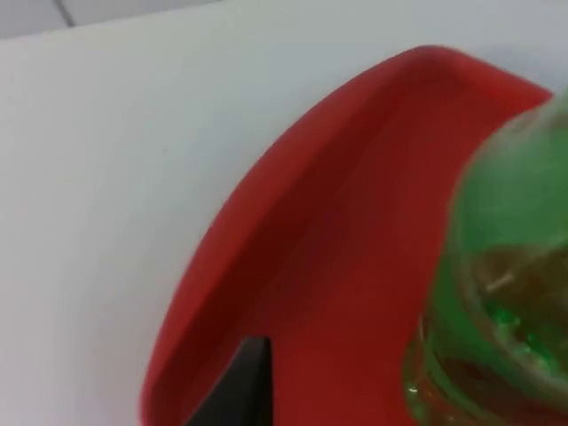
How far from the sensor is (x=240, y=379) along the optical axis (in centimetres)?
9.5

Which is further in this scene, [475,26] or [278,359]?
[475,26]

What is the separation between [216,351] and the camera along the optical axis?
25.7 centimetres

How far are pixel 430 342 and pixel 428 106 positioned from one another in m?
0.178

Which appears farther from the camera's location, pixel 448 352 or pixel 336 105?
pixel 336 105

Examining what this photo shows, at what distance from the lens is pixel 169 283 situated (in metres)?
0.281

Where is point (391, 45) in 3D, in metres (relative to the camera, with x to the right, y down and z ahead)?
(0.063, -0.107, 0.331)

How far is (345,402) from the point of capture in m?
0.247

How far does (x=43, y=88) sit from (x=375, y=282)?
0.780 feet

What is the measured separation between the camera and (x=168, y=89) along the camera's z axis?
1.094ft

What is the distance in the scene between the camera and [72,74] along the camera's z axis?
345 mm

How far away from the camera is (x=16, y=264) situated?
294mm

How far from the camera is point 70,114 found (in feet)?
1.090

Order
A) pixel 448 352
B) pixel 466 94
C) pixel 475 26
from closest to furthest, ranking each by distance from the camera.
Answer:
pixel 448 352
pixel 466 94
pixel 475 26

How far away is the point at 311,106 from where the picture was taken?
1.041 feet

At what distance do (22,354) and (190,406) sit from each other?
0.305 feet

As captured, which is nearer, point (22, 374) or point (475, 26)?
point (22, 374)

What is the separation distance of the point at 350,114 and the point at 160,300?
137mm

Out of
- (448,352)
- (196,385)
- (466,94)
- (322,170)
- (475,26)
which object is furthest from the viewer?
(475,26)

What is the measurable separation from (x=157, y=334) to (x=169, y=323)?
2.3 cm

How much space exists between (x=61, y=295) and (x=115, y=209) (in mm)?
53

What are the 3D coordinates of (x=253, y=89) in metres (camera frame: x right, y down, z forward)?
(-0.021, -0.080, 0.327)

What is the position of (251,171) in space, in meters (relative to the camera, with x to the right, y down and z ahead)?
(-0.018, -0.026, 0.272)
